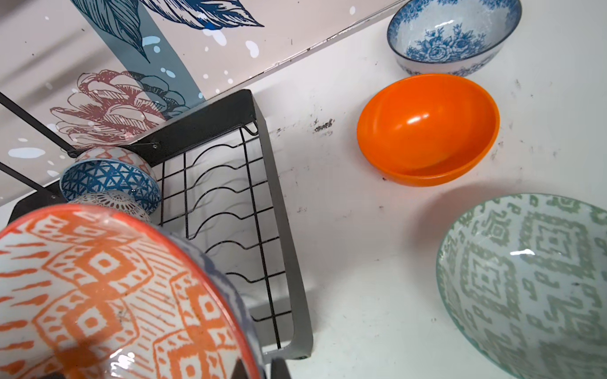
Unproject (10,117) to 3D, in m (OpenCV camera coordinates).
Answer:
(-0.517, -0.120, 0.462)

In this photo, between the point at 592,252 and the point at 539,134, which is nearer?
the point at 592,252

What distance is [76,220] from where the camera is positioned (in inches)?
3.35

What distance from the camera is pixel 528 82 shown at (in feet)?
1.152

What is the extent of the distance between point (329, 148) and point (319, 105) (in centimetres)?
7.4

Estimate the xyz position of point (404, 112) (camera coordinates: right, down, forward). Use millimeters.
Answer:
(99, -72, 326)

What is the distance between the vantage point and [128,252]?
111 millimetres

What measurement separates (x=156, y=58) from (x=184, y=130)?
164 millimetres

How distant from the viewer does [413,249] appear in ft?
0.971

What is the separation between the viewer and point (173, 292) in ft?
0.395

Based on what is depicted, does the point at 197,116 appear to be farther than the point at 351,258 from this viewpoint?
Yes

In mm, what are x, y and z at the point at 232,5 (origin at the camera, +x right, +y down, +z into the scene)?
(-108, -254, 445)

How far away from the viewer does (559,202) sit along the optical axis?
0.769 ft

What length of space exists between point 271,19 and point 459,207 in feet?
1.211

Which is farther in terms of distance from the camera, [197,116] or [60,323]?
[197,116]

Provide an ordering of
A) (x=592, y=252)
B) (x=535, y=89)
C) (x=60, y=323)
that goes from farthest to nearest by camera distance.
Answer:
(x=535, y=89)
(x=592, y=252)
(x=60, y=323)

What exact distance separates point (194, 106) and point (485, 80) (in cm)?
43.7

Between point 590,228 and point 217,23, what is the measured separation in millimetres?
475

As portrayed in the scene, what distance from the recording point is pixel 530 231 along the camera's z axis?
0.836 feet

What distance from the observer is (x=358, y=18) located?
510 mm

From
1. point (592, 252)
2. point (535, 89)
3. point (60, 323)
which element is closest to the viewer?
point (60, 323)

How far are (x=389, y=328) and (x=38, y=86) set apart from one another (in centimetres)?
60.4

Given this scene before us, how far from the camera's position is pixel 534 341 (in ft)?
0.762
